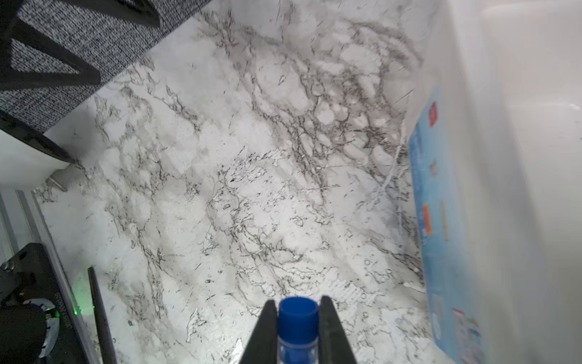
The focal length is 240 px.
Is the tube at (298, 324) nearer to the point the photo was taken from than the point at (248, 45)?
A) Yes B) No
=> A)
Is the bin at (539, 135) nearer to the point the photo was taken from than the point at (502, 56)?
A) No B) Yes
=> A)
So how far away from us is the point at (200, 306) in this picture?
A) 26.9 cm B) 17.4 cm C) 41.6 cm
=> A)
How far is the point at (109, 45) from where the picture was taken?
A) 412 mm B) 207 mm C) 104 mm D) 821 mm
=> A)
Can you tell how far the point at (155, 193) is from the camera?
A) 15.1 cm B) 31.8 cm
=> B)
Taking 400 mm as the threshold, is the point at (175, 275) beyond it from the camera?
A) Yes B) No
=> B)
